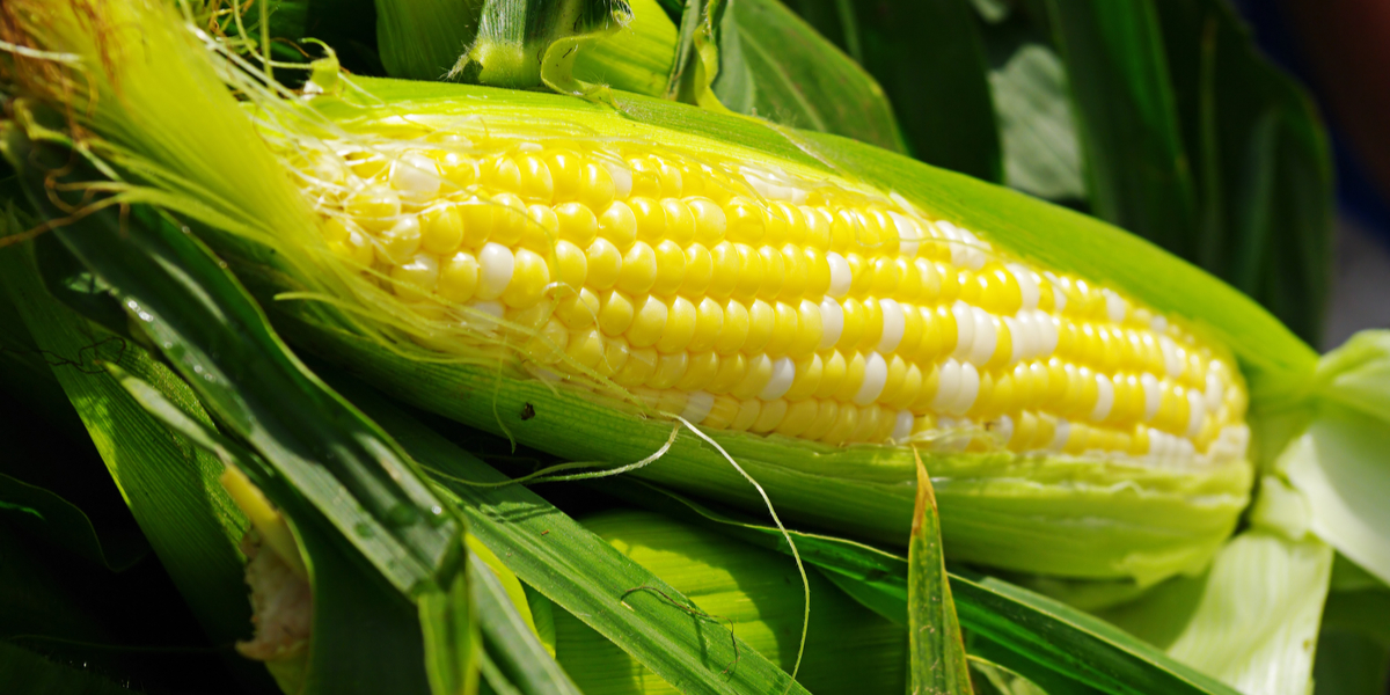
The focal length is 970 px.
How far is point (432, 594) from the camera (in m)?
0.13
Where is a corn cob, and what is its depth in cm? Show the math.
Location: (766, 300)
Edge pixels: (307, 189), (1238, 411)
Span in pixels = √((1238 - 307)² + (411 - 189)²) = 957 px
Actual span ≈ 17.0 cm
Distance from the camera = focal length × actual span / span in pixels = 970 × 17.0 / 957 = 17.2 cm
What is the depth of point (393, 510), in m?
0.13
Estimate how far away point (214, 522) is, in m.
0.16
